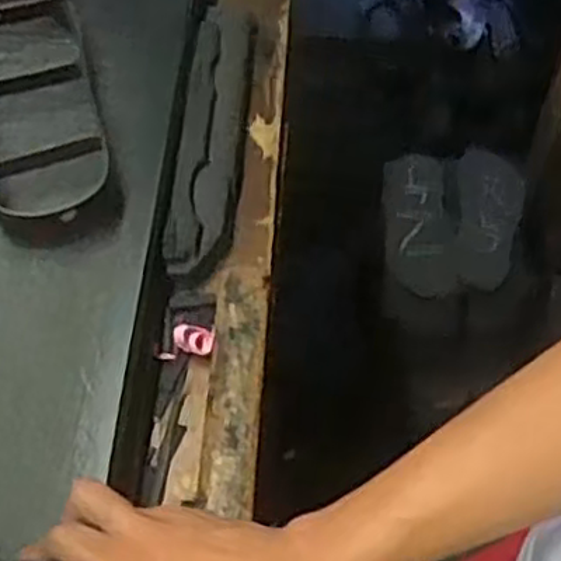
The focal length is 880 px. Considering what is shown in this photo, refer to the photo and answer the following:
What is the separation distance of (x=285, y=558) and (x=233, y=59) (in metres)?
0.458

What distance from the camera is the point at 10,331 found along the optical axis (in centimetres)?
58.9

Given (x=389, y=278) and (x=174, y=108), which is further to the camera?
(x=389, y=278)

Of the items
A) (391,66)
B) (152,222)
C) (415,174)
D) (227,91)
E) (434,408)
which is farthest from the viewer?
(391,66)

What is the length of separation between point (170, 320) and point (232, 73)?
24.6 cm

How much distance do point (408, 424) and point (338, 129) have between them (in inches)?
28.22

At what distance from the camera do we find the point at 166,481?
1.937 feet

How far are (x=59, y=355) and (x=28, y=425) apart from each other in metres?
0.050

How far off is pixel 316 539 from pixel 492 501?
93mm

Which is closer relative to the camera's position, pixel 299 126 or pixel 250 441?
pixel 250 441

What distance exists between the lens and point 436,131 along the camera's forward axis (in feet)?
6.591

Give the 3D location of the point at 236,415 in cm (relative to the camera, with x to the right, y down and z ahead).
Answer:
(-2.9, 8.8, 58.1)

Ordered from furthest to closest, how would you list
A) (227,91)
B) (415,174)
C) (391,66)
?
1. (391,66)
2. (415,174)
3. (227,91)

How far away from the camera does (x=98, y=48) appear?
69.4 cm

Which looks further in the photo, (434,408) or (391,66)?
(391,66)

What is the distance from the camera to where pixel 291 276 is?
137.3cm

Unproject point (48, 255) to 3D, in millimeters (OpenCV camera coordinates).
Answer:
(-162, -17, 622)

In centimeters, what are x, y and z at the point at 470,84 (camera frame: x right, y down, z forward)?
(42.7, -43.9, 195.7)

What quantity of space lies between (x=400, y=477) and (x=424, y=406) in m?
1.063

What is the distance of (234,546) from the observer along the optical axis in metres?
0.471

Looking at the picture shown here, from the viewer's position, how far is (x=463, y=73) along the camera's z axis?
1.934 meters

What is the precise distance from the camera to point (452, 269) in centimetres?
123.2

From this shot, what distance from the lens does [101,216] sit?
24.95 inches
